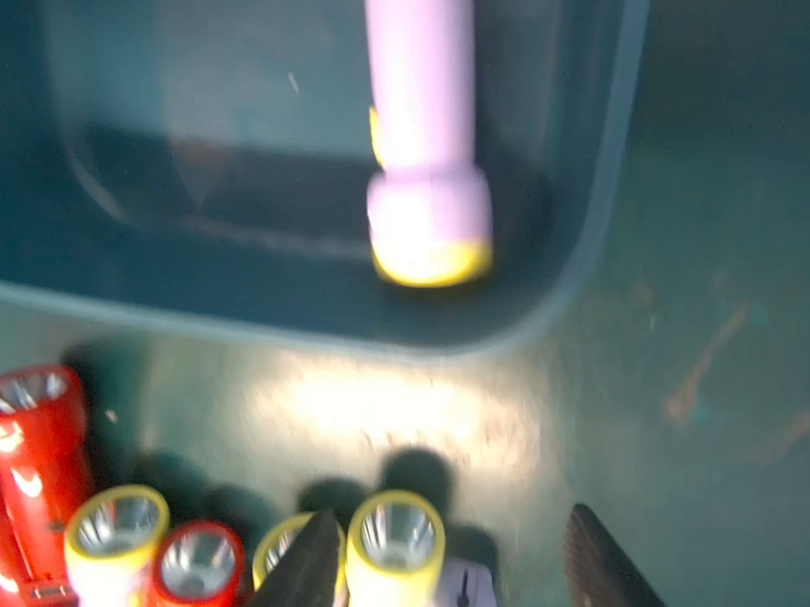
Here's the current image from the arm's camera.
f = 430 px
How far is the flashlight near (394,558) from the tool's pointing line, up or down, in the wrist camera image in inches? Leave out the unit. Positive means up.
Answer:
-3.9
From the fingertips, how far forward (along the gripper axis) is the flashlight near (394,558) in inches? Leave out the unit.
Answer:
2.6
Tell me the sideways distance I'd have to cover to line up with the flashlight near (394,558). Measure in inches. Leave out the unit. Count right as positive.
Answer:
-1.0
